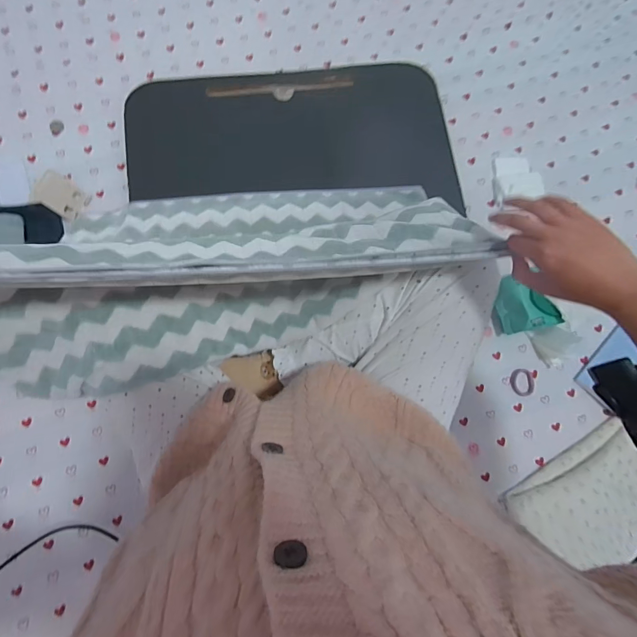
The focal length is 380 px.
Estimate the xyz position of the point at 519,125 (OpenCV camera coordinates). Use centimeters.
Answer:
(39.5, -38.4, 77.7)

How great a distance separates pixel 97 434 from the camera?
0.568 m

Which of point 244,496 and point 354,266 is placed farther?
point 354,266

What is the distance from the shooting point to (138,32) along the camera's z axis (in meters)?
0.695

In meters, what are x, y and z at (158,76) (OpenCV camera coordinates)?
(-0.314, -0.473, 0.691)

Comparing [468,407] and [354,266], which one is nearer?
[354,266]

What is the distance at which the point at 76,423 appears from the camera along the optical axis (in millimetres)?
562

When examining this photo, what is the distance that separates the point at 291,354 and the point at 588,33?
0.920 meters

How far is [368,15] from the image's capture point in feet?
2.526

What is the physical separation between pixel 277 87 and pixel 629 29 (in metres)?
0.754

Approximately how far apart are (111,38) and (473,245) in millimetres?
784

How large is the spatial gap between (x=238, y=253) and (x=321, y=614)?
375 mm

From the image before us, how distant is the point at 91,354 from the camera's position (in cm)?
44.3

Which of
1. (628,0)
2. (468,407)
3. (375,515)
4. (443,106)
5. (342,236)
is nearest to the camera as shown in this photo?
(375,515)

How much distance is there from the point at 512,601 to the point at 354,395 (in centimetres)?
30.9

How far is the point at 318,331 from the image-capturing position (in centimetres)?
57.4

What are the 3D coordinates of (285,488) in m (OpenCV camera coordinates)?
(-0.026, 0.126, 0.281)

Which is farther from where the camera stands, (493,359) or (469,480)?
(493,359)

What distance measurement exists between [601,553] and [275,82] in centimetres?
96.6

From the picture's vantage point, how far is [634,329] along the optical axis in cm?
37.1

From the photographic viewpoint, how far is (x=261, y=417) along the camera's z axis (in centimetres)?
40.4

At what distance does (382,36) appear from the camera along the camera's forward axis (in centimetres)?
76.9

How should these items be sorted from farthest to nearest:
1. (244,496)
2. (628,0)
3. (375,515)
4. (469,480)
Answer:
(628,0) → (469,480) → (244,496) → (375,515)
